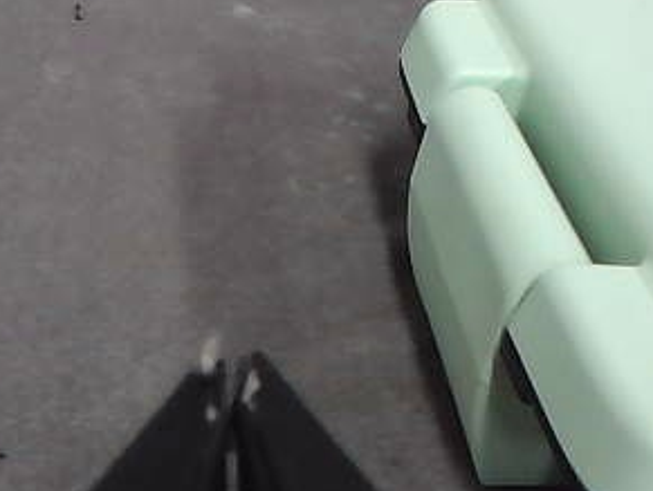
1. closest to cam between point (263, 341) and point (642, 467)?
Between point (263, 341) and point (642, 467), the lens is nearest to point (642, 467).
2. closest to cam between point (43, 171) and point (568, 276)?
Between point (43, 171) and point (568, 276), the lens is nearest to point (568, 276).
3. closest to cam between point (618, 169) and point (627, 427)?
Between point (618, 169) and point (627, 427), the lens is nearest to point (627, 427).
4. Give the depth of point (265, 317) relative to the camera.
Relative to the camera, point (265, 317) sits at a depth of 11.9 inches.
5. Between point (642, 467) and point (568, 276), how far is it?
Straight-line distance, point (568, 276) to point (642, 467): 1.7 inches.
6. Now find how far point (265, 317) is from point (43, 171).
The 3D distance between point (43, 171) and point (265, 317) comes to 3.9 inches.
